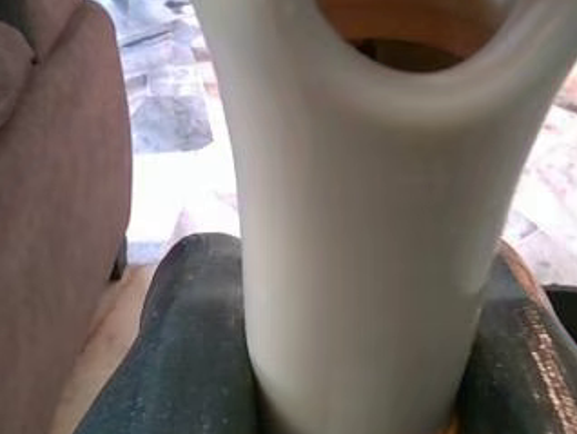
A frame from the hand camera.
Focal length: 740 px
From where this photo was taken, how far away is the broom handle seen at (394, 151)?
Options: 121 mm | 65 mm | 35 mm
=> 65 mm
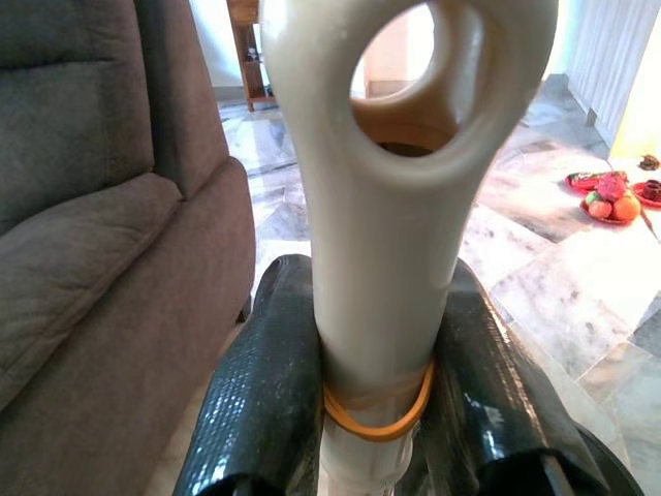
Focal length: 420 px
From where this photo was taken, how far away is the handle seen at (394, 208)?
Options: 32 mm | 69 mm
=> 69 mm
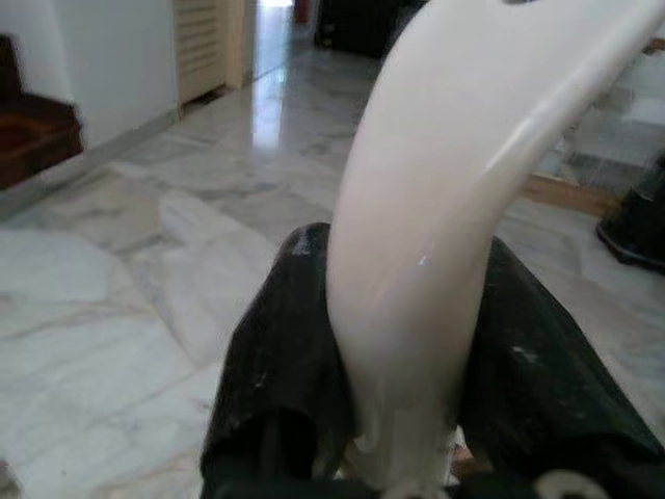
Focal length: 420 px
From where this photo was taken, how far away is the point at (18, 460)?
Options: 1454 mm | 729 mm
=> 729 mm
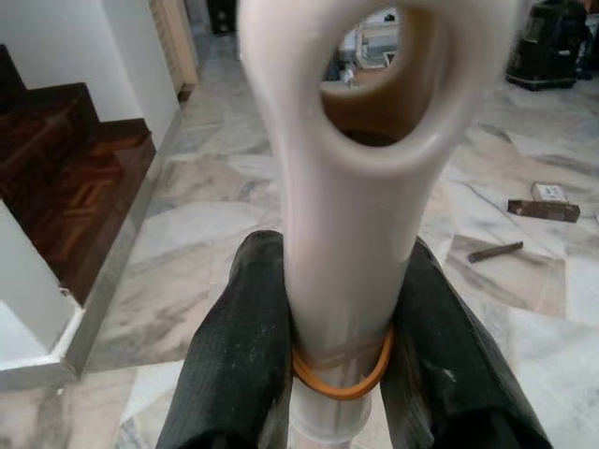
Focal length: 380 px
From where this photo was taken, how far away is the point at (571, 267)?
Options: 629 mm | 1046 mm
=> 1046 mm
